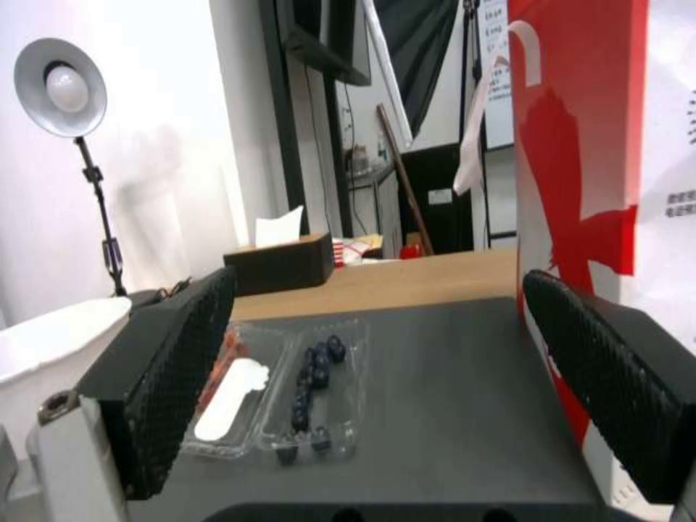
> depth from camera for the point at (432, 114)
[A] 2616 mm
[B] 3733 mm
A
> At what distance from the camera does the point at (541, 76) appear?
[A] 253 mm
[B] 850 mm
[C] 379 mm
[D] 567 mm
A
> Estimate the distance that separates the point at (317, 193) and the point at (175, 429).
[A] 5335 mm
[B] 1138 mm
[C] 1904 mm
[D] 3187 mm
B
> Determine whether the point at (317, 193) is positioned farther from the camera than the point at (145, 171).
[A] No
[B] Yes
B
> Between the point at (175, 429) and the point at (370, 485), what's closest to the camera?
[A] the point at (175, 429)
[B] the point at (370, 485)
A
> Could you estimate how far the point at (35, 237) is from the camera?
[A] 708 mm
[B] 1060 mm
B
